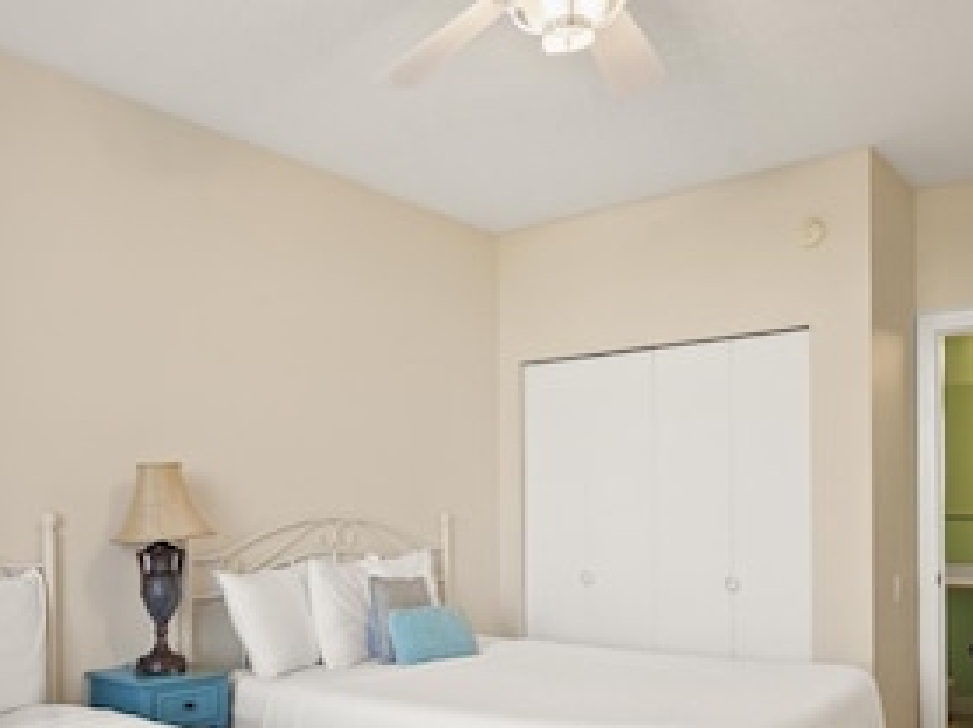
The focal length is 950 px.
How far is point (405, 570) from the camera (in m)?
4.25
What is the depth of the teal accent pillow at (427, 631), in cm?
376.6
